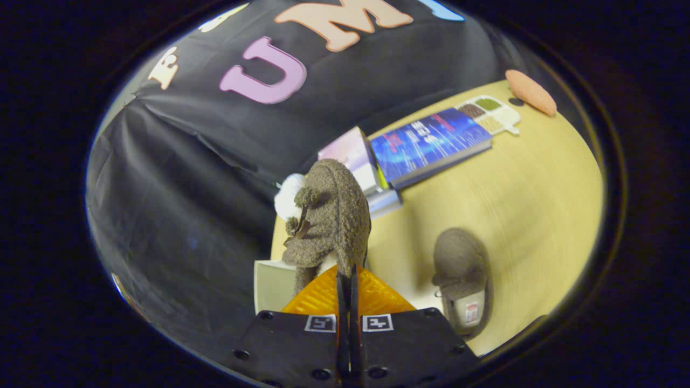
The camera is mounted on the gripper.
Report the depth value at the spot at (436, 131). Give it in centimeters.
35 centimeters

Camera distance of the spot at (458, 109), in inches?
15 inches

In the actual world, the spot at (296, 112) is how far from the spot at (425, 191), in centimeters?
57 centimeters

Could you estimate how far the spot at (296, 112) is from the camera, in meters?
0.59 meters

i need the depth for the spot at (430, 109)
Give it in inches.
19 inches

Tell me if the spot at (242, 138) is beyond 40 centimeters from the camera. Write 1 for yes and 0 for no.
1

